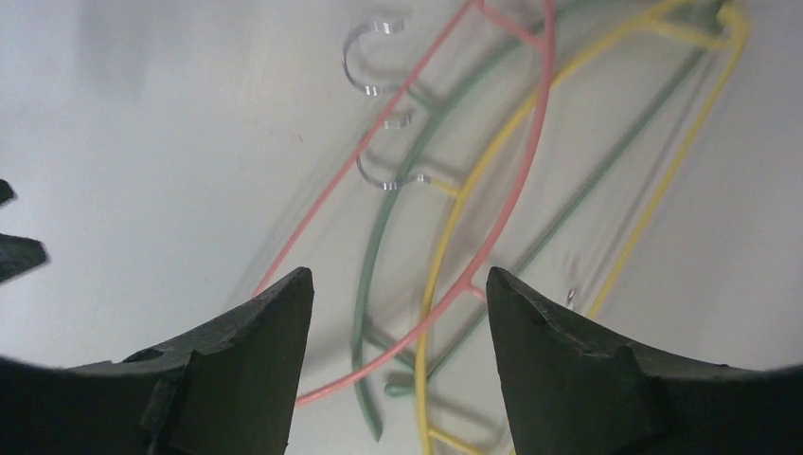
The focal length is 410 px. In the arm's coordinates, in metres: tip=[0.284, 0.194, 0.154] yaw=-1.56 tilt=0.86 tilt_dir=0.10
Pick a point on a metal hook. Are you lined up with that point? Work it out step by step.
Metal hook: at (388, 27)
Going straight down, the gripper lands at: (423, 243)
Gap right in the image ≈ -0.025 m
Gap up in the image ≈ 0.155 m
Image right, in the arm's axes = (cos(yaw), sin(yaw)) = (cos(-1.56), sin(-1.56)) = (0.011, -1.000)
Image up, in the arm's axes = (-sin(yaw), cos(yaw)) = (1.000, 0.011)
Move = gap right × image right + gap up × image up = -0.025 × (0.011, -1.000) + 0.155 × (1.000, 0.011) = (0.155, 0.027) m
New position = tip + move = (0.284, 0.194) + (0.155, 0.027) = (0.439, 0.221) m
Distance to move = √(0.155² + 0.027²) = 0.157 m
Lined up (within 0.02 m)? 0.157 ≥ 0.02, so no
